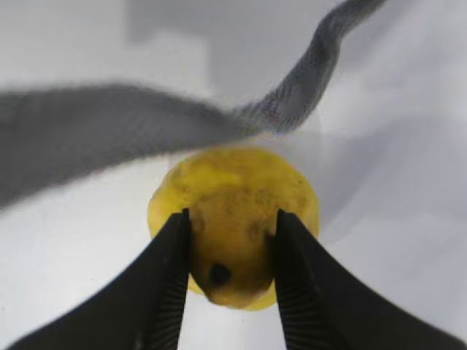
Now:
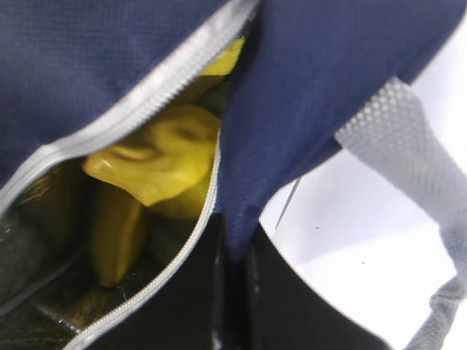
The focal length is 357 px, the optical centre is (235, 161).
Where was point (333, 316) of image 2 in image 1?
on the gripper
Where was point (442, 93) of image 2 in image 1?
out of view
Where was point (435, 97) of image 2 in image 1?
out of view
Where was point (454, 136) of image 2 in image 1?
out of view
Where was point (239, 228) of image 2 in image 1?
on the gripper
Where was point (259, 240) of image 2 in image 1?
on the gripper
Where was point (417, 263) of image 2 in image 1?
out of view
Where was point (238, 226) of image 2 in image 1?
on the gripper
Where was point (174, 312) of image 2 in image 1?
on the gripper
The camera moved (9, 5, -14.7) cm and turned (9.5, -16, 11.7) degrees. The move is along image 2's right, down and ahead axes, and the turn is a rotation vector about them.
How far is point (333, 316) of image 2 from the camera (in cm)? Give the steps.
In image 1: it moves with the camera, so can't triangulate
Estimated depth ≈ 6.5 cm
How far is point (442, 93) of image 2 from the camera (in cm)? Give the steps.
In image 1: out of view, so can't triangulate
Estimated depth ≈ 29.8 cm
